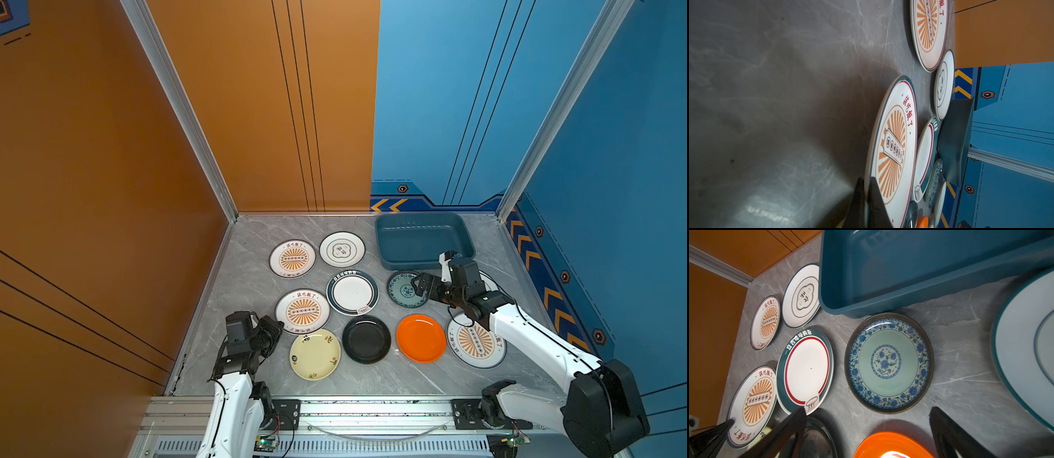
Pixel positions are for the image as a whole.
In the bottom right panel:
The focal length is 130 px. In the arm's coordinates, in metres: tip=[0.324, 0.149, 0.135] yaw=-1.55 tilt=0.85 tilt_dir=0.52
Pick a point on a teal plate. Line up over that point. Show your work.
Teal plate: pixel (888, 363)
Spot straight below the gripper: (903, 393)
Gap right in the picture ≈ -0.022 m
Gap up in the picture ≈ 0.044 m
Picture right, in the arm's axes = (cos(yaw), sin(yaw)) = (cos(-1.55), sin(-1.55)) = (0.021, -1.000)
Picture up, in the arm's axes = (-sin(yaw), cos(yaw)) = (1.000, 0.021)
Move = gap right × picture right + gap up × picture up = -0.022 × (0.021, -1.000) + 0.044 × (1.000, 0.021) = (0.044, 0.023) m
Target = tip + move = (0.324, 0.149) + (0.044, 0.023) = (0.368, 0.172) m
Length of the move = √(0.044² + 0.023²) = 0.050 m
Lined up before the move (within 0.02 m)? 0.050 ≥ 0.02, so no
